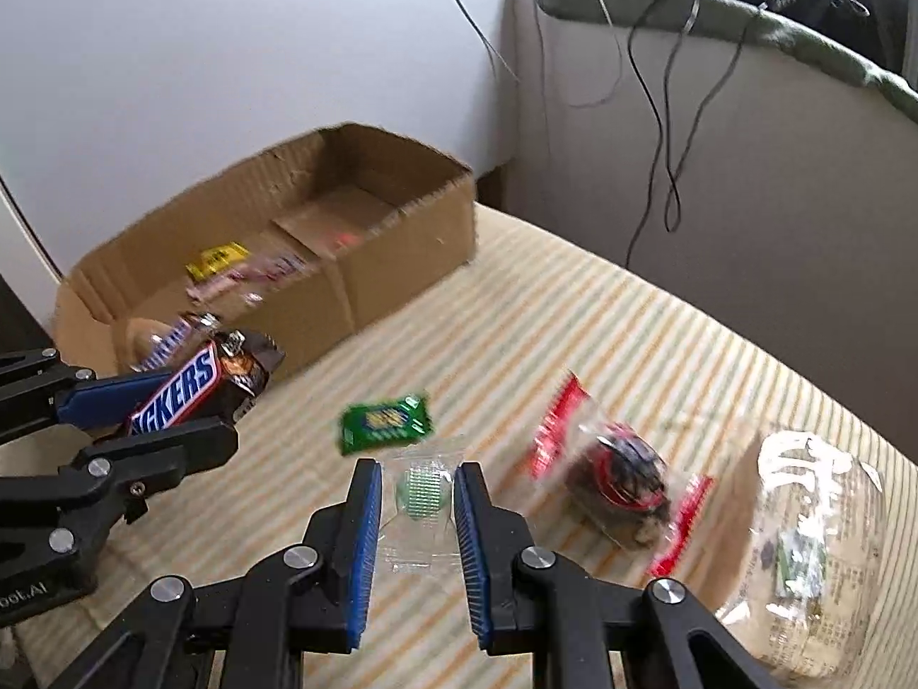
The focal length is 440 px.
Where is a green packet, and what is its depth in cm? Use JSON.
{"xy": [385, 424], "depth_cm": 20.6}
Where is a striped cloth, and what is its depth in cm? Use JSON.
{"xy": [552, 314], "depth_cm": 23.9}
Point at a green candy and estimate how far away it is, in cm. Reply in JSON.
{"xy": [422, 491], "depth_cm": 12.1}
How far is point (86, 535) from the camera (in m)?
0.079
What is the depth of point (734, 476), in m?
0.159
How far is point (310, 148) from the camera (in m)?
0.321
